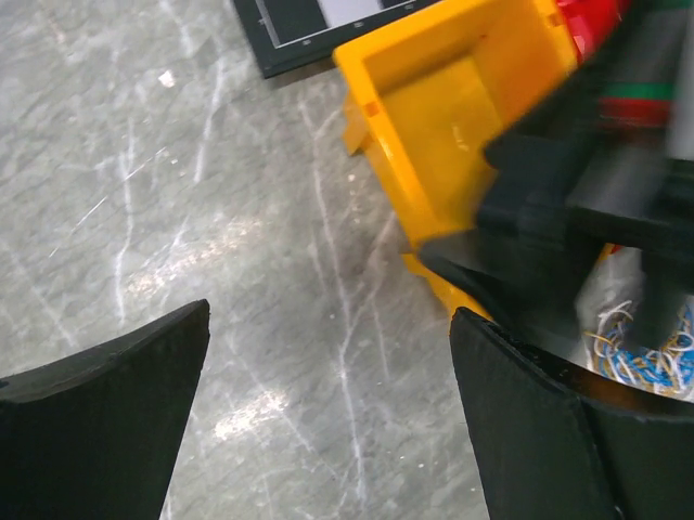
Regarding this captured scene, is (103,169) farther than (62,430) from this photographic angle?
Yes

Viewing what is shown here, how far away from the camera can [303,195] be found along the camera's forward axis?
286mm

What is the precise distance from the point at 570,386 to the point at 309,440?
24.5 cm

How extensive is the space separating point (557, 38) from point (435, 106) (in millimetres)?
88

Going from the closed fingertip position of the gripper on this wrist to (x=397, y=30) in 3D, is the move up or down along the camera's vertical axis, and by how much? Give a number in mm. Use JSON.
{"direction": "up", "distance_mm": 135}

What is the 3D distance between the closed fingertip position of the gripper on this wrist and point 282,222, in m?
0.147

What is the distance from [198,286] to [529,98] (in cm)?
24.1

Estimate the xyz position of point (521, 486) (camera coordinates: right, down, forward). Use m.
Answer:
(0.037, 0.047, 0.088)

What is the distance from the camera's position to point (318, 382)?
0.955 ft

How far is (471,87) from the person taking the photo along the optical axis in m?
0.297

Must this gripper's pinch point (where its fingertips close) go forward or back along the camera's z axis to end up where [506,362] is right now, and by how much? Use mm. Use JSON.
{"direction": "back", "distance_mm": 53}

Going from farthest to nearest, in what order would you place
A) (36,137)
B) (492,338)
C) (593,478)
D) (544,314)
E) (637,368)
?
(637,368) > (36,137) > (544,314) > (492,338) > (593,478)

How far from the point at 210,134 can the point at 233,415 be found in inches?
7.38

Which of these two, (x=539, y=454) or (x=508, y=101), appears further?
(x=508, y=101)

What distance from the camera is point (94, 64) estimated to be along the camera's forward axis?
268mm

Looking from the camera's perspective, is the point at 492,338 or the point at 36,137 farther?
the point at 36,137

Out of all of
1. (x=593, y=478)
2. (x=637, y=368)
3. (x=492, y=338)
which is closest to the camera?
(x=593, y=478)

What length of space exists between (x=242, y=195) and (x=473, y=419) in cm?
21.2

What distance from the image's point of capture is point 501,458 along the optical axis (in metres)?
0.099

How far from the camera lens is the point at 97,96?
26.8cm

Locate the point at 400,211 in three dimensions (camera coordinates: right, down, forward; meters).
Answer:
(0.036, -0.033, 0.276)

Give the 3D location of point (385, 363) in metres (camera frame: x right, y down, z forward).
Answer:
(0.028, 0.070, 0.296)

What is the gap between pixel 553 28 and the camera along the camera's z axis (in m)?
0.222

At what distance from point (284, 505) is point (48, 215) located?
9.75 inches

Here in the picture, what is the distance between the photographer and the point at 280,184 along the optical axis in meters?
0.284

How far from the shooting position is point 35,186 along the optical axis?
0.265 m

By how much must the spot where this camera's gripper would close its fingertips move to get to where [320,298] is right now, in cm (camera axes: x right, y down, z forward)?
(-1.1, 0.7, 14.0)
